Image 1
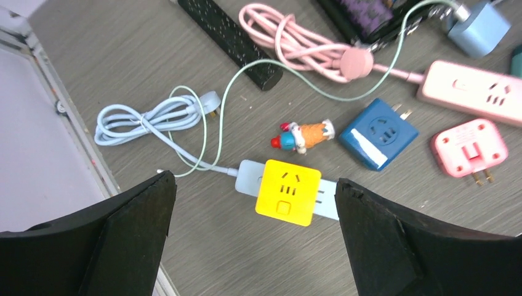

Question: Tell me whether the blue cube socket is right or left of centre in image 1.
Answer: right

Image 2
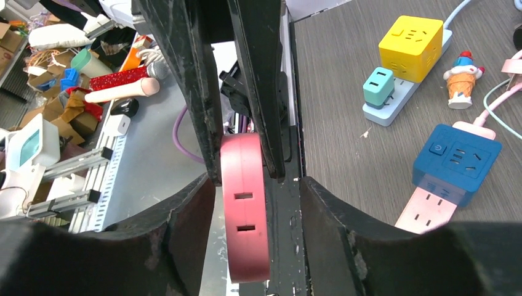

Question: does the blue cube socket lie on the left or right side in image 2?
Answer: right

